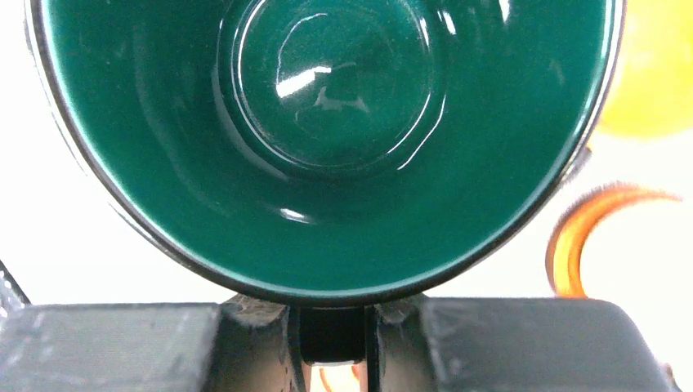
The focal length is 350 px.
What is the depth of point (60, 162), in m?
0.254
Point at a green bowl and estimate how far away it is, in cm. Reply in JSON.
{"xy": [328, 142], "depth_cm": 14.2}
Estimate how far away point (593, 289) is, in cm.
26.2
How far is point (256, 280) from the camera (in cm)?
7.4
